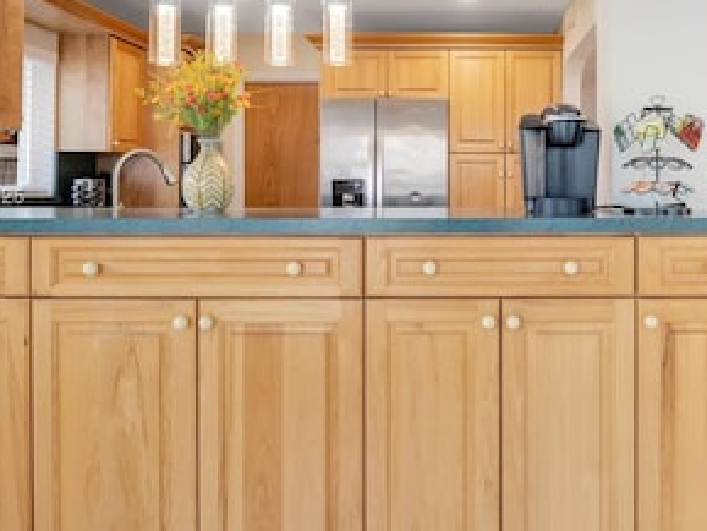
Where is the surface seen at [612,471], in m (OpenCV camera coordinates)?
(0.63, 0.49, 1.86)

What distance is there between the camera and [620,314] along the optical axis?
182 centimetres

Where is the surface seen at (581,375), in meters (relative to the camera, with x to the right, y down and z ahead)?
(0.55, 0.27, 1.85)

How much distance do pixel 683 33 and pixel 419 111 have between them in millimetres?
3390

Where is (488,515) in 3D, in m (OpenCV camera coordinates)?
(0.33, 0.60, 1.92)

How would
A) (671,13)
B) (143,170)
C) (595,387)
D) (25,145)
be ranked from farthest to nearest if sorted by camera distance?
(143,170)
(25,145)
(671,13)
(595,387)

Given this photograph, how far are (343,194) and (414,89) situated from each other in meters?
0.93

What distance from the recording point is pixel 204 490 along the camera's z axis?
2.02 m

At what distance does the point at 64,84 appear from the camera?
5.16 m

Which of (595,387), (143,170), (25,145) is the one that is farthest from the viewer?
(143,170)

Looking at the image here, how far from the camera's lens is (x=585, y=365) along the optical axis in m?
1.85

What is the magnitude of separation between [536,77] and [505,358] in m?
4.09

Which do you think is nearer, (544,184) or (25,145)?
(544,184)

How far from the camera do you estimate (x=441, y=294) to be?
188 cm

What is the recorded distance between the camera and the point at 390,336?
191 cm

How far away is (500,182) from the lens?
560cm

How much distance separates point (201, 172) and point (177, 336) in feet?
1.86

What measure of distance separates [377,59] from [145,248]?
4.06 m

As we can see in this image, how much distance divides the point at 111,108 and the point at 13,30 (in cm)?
164

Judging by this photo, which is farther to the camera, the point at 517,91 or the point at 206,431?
the point at 517,91

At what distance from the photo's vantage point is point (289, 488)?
199cm

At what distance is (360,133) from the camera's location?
5.65 metres

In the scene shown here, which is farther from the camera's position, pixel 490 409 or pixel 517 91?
pixel 517 91
